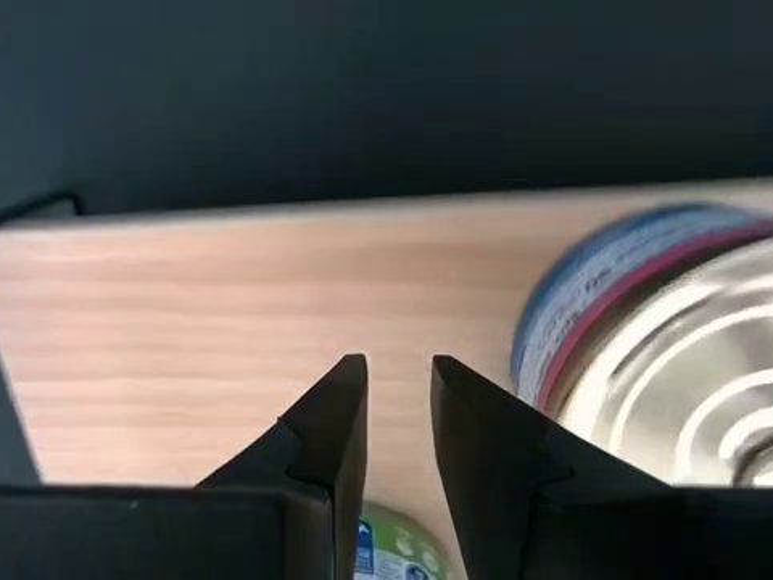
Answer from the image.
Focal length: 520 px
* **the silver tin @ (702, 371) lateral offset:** 5 centimetres to the right
